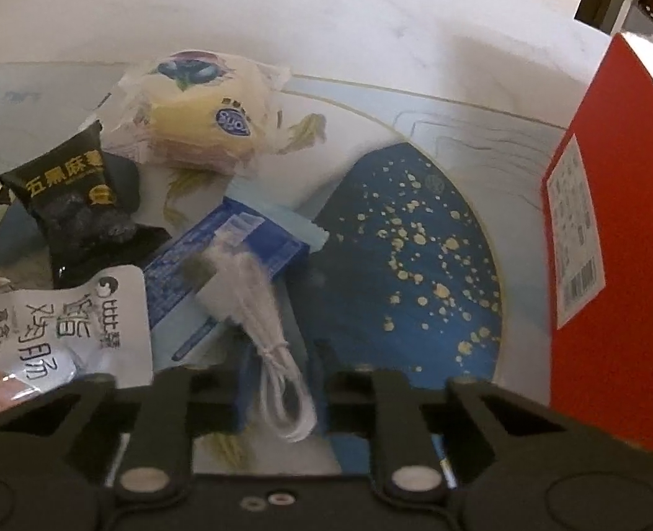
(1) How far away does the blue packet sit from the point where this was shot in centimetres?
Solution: 19.1 cm
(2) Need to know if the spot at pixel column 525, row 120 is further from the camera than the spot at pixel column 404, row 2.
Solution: No
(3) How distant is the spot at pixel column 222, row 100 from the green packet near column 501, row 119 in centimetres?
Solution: Not in this picture
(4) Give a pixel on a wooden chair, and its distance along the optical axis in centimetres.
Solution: Not visible
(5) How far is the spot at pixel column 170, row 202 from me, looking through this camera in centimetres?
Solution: 21.2 cm
